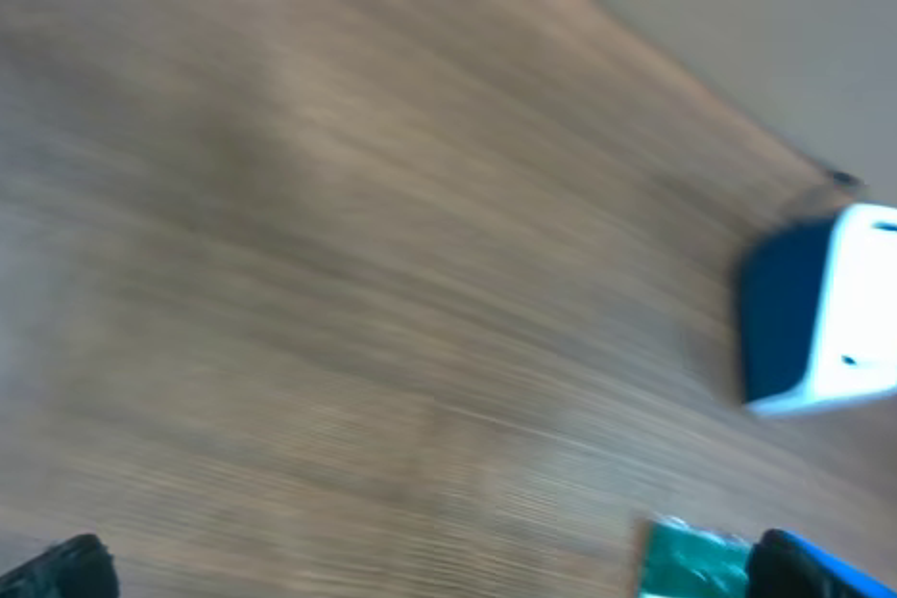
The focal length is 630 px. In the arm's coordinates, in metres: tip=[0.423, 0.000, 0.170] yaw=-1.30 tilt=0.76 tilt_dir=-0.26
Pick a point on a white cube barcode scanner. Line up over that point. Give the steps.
White cube barcode scanner: pixel (838, 279)
Spot straight below the gripper: (238, 498)
Gap right in the picture ≈ 0.302 m
Gap up in the picture ≈ 0.119 m
Picture right, in the arm's axes = (cos(yaw), sin(yaw)) = (cos(-1.30), sin(-1.30)) = (0.267, -0.964)
Picture up, in the arm's axes = (-sin(yaw), cos(yaw)) = (0.964, 0.267)
Move = gap right × picture right + gap up × picture up = 0.302 × (0.267, -0.964) + 0.119 × (0.964, 0.267) = (0.195, -0.259) m
Target = tip + move = (0.423, 0.000) + (0.195, -0.259) = (0.618, -0.259) m
Length of the move = √(0.195² + (-0.259)²) = 0.324 m
Lined up before the move (within 0.02 m)? 0.324 ≥ 0.02, so no
